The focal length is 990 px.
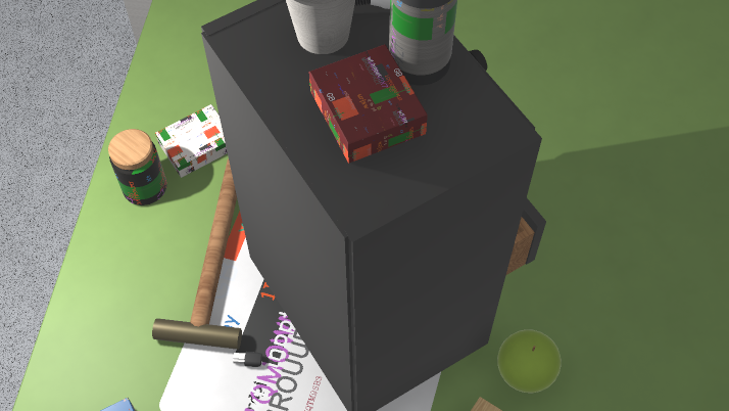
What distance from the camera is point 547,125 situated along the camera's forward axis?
56.66 inches

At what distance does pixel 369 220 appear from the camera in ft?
2.728

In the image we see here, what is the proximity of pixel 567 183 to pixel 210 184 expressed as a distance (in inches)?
19.56

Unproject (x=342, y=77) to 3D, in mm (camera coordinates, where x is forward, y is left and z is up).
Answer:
(871, 19, 112)

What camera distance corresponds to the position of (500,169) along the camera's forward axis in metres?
0.875

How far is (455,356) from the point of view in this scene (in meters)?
1.233

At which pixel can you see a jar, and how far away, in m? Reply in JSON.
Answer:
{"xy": [137, 167], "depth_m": 1.291}

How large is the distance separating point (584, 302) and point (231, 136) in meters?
0.531

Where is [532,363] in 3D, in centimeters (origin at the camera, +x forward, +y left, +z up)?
(118.2, -19.8, -18.6)

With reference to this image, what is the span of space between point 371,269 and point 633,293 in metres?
0.544

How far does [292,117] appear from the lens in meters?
0.886

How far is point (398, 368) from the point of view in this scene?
1145mm

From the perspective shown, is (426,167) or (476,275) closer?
(426,167)

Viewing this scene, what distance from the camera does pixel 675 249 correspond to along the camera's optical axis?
52.58 inches

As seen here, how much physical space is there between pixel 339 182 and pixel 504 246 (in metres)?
0.252

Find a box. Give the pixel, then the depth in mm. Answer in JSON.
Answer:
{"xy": [368, 103], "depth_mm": 856}

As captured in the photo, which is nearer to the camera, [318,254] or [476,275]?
[318,254]

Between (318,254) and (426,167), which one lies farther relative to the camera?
(318,254)

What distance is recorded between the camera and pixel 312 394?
4.046ft
